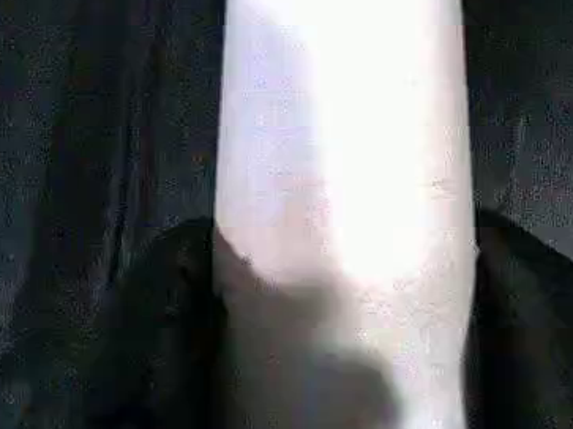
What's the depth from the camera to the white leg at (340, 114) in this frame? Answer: approximately 8.4 cm
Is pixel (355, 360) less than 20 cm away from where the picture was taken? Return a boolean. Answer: true
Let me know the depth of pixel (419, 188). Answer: approximately 8.4 cm
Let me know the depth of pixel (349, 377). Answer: approximately 7.8 cm
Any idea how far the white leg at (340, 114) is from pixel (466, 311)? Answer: approximately 3.2 cm
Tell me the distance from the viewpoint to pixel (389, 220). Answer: approximately 8.2 cm
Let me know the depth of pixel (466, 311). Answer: approximately 8.4 cm
